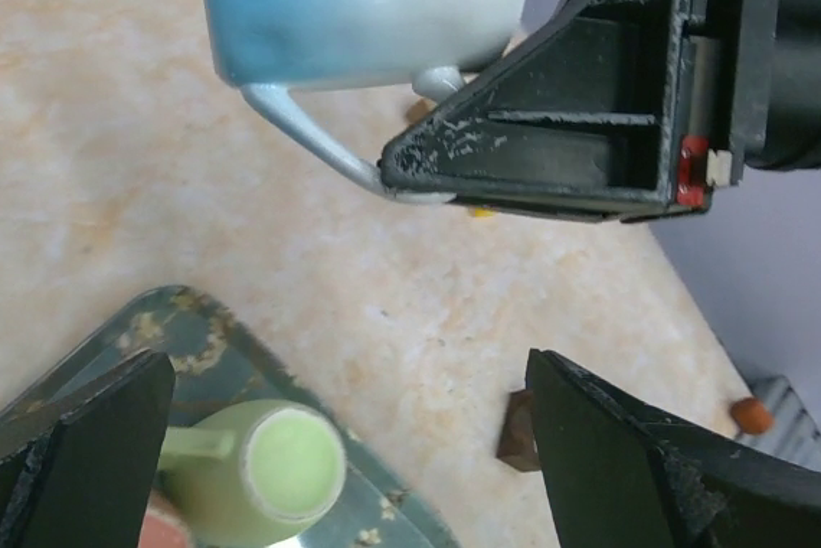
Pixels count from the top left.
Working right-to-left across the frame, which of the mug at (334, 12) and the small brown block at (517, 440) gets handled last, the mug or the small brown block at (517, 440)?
the mug
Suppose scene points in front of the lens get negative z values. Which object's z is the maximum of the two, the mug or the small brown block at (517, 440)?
the mug
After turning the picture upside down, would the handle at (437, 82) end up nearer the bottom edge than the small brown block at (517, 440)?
yes
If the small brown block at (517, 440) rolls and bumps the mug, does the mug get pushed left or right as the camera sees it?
left
